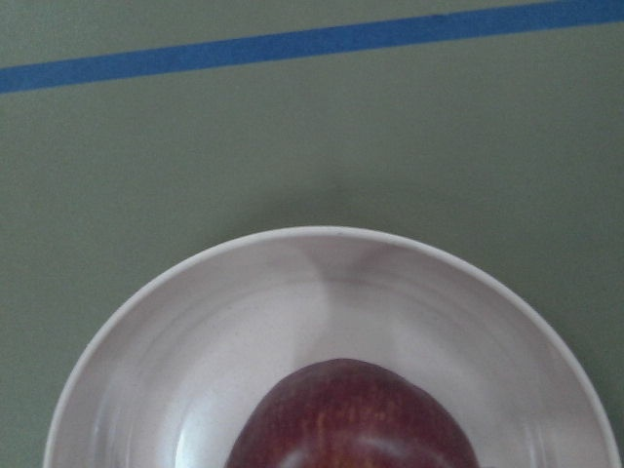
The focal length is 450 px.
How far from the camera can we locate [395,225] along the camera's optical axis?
174 mm

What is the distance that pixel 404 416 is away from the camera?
0.399 ft

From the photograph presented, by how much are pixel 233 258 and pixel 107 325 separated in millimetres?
49

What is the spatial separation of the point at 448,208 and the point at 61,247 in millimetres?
156

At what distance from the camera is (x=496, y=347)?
16.1cm

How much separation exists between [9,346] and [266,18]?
17.1 centimetres

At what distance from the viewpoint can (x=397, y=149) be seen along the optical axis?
0.567ft

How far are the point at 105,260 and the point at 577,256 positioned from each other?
184 millimetres

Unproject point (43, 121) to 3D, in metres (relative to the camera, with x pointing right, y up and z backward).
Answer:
(-0.109, 0.046, -0.183)

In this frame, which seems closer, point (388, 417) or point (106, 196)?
point (388, 417)

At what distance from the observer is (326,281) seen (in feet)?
0.548

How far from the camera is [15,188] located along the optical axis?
7.29 inches

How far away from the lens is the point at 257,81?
176 mm

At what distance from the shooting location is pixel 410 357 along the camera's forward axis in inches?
6.70

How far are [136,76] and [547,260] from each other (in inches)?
6.87

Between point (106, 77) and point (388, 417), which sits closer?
point (388, 417)

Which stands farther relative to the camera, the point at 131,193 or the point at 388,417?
the point at 131,193

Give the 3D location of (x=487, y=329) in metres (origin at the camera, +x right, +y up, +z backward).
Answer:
(0.062, -0.033, -0.160)

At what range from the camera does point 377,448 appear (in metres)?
0.113

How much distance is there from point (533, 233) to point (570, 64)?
64 millimetres

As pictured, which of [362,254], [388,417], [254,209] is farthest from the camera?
[254,209]

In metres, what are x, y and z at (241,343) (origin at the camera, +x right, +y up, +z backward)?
(-0.027, -0.042, -0.175)

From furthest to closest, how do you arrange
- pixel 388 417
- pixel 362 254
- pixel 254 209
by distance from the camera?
1. pixel 254 209
2. pixel 362 254
3. pixel 388 417
